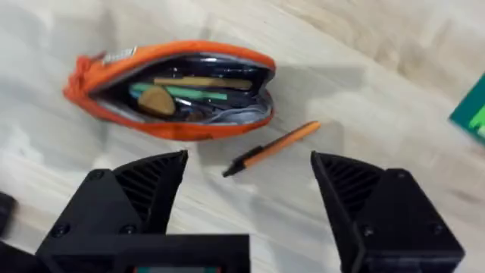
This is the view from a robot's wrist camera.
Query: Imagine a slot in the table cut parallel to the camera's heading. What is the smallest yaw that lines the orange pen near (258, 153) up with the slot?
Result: 63 deg
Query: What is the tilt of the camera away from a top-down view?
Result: 12 deg
